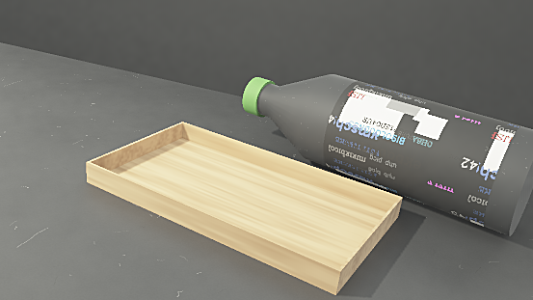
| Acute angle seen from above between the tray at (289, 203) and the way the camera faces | 63° |
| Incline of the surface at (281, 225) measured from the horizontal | 0° |
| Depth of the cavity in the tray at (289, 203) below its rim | 0.013 metres |
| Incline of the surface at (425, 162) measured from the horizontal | 80° |
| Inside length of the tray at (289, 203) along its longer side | 0.173 metres |
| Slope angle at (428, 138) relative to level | 54° |
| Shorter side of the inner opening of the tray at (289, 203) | 0.097 metres |
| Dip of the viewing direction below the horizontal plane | 24° |
